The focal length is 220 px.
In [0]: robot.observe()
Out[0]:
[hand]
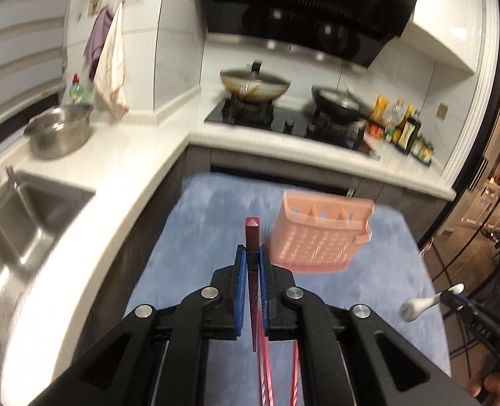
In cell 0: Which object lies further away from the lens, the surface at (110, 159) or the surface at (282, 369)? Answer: The surface at (110, 159) is further away.
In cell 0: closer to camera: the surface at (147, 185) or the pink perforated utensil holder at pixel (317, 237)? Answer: Going with the pink perforated utensil holder at pixel (317, 237).
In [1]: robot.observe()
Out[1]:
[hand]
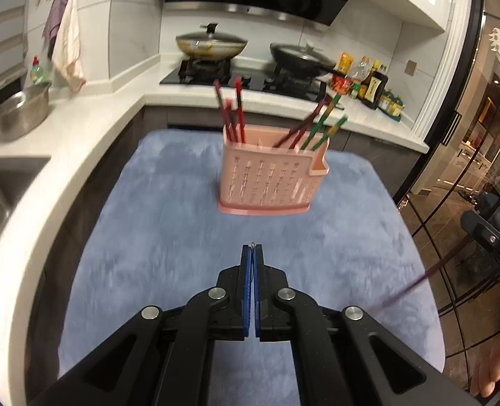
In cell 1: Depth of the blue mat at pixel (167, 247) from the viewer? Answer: Roughly 327 mm from the viewpoint.
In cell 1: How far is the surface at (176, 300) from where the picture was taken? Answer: Depth: 274 mm.
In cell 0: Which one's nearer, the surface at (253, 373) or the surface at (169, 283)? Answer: That's the surface at (253, 373).
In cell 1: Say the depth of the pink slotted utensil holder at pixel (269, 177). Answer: That's 346 mm.
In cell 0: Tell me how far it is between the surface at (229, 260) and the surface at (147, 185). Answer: Somewhere around 248 mm.
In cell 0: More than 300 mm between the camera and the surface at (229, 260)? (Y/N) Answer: Y
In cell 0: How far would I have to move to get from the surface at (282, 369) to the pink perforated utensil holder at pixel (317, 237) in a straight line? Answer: Looks like 231 mm.
